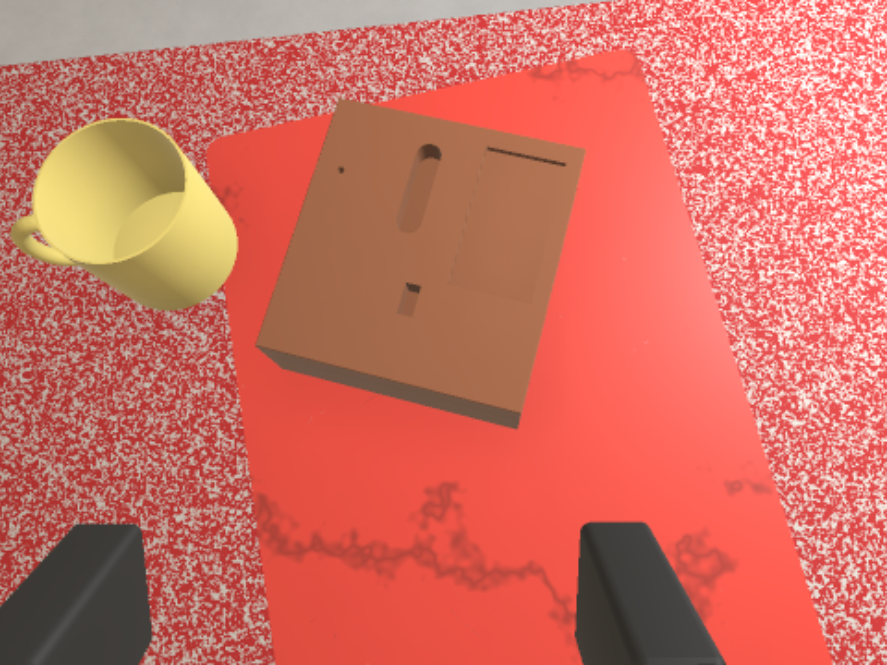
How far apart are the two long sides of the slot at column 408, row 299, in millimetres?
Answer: 9
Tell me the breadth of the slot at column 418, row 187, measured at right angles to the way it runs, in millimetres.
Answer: 15
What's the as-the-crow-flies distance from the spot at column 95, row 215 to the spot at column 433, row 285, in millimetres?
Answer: 222
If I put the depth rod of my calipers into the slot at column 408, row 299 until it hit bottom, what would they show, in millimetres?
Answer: 15
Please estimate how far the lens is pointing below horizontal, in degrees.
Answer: 74
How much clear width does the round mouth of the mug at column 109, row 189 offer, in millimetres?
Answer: 83
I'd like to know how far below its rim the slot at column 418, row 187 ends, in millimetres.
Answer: 17
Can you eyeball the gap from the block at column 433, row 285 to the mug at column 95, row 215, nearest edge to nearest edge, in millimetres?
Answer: 51
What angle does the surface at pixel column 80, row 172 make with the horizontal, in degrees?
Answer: 89
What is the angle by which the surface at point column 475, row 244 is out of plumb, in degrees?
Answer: 90
